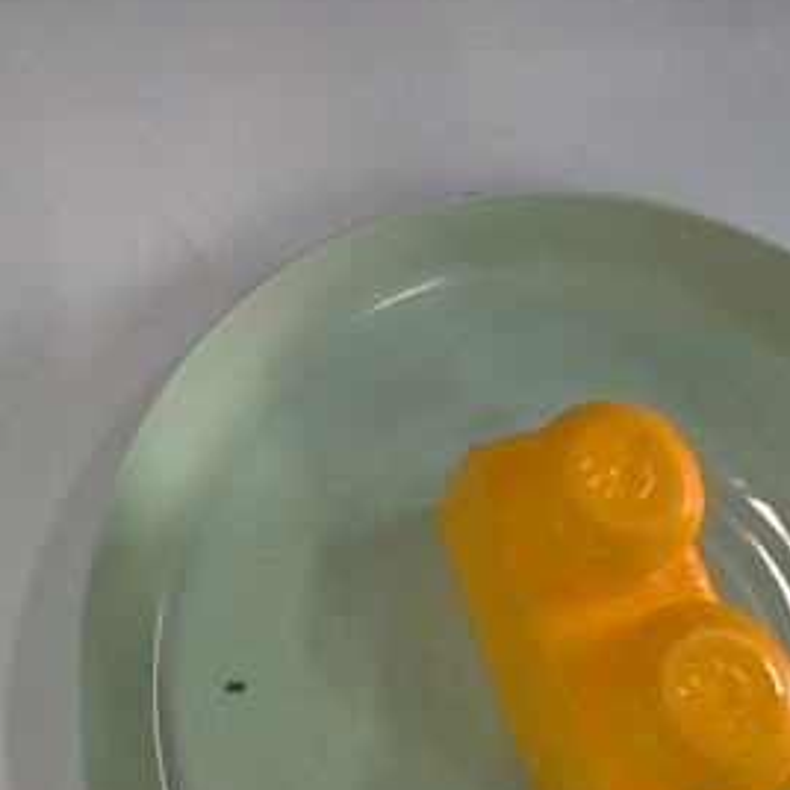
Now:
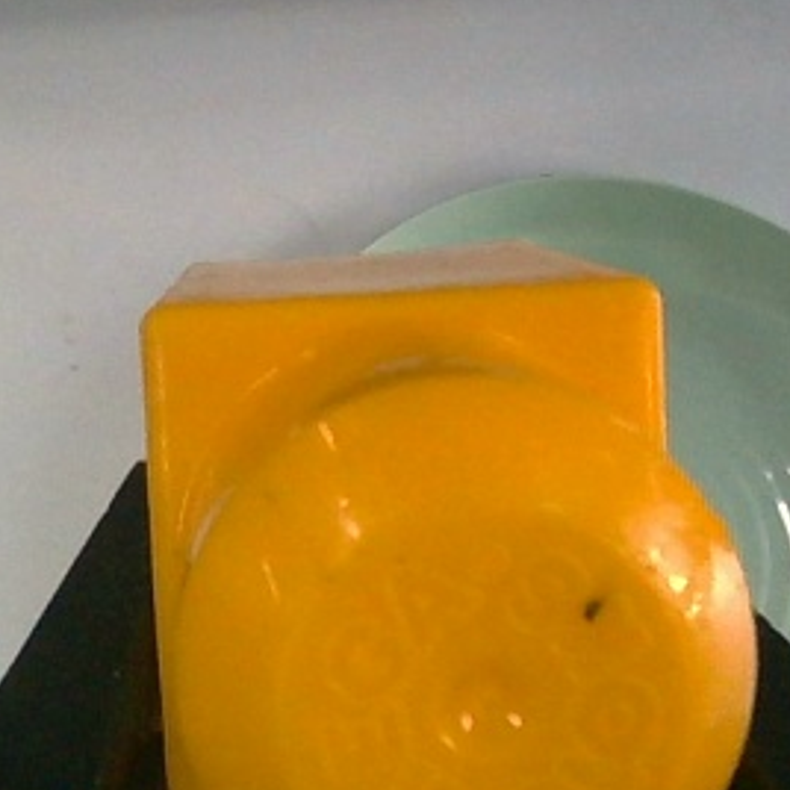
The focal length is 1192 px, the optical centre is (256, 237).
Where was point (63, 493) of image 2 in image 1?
out of view
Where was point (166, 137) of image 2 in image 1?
[2, 142]
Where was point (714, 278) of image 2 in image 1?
[703, 304]
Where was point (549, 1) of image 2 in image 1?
out of view
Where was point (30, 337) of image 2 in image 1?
out of view
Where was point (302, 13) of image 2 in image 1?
out of view
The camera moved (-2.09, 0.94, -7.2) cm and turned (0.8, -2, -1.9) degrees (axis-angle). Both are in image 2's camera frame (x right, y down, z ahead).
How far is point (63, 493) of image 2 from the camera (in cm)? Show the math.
Same point in image 1: out of view, so can't triangulate
Depth by eye ≈ 28.8 cm
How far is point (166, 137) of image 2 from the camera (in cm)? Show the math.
Same point in image 1: (2, 142)
Lens distortion: small
With the camera's turn undone = (2, 142) rotated by (-0.8, 2, 1.9) degrees = (48, 152)
Parallax in x = 48 - 166 = -118 px
Pixels from centre = 48 - 256 = -208 px
Depth = (focal length · move right - pixels from centre · move ahead) / parallax = (1192 · (-2.09) - (-208) · (-7.2)) / (-118) = (-2491.28 - 1497.6) / (-118) = -3988.88 / (-118) = 33.8 cm
